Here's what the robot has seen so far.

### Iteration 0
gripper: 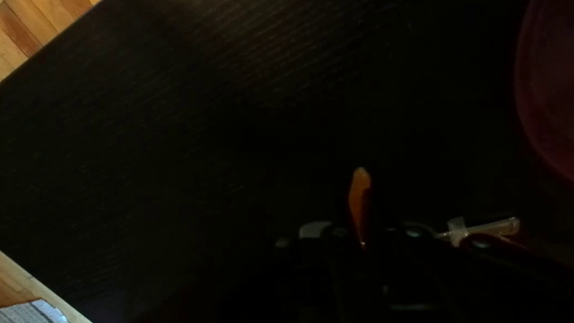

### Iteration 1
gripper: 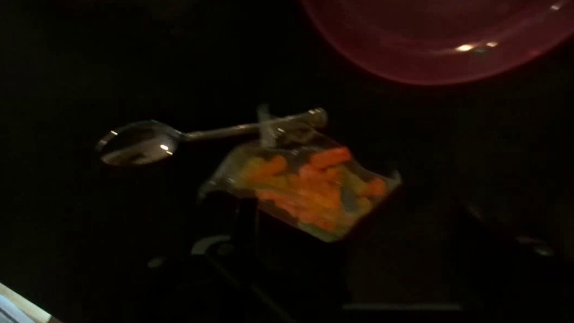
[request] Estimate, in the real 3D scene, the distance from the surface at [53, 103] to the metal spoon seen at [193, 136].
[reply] 98 mm
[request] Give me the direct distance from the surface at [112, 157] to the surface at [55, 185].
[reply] 82 mm
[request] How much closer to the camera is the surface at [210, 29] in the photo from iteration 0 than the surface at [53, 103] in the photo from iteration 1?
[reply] 54 mm
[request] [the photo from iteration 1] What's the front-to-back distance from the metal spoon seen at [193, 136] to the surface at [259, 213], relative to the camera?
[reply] 48 mm
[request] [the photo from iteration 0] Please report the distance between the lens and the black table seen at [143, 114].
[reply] 255 mm
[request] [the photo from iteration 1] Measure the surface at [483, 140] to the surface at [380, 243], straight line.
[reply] 126 mm
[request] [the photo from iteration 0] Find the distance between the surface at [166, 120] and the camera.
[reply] 255 mm
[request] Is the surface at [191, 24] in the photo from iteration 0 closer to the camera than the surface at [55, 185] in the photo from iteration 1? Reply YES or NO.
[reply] YES
